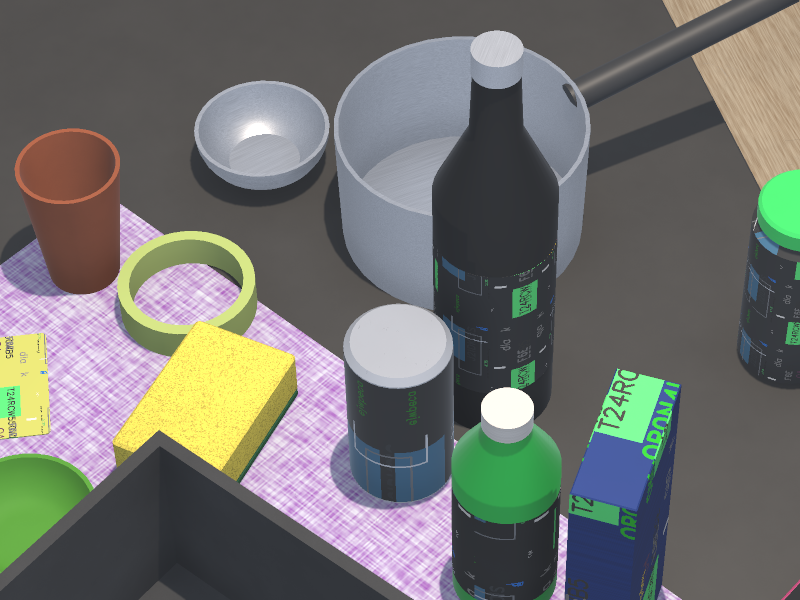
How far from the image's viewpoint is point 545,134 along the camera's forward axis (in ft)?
5.816

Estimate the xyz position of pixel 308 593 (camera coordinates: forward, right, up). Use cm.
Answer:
(147.3, -5.3, -16.9)

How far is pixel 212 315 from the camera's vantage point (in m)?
1.707

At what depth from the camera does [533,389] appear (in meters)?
1.620

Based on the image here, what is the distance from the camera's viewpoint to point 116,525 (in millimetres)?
1488

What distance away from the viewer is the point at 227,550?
151.1 cm

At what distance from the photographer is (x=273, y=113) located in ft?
5.954

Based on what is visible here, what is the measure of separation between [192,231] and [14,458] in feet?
0.717

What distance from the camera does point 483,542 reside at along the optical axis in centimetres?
148.7

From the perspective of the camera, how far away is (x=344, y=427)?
5.388 ft

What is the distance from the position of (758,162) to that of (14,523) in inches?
53.68

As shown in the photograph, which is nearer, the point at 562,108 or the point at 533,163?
the point at 533,163

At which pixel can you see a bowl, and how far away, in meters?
(262, 134), 1.815 meters

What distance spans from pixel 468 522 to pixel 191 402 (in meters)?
0.222

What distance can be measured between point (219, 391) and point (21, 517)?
0.146 metres

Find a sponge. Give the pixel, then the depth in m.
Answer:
[215,399], 1.609 m

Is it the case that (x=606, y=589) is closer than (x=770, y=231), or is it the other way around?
(x=606, y=589)

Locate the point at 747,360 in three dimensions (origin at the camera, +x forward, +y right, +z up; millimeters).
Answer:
(1659, 226, -39)

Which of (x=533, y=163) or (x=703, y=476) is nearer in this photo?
(x=533, y=163)
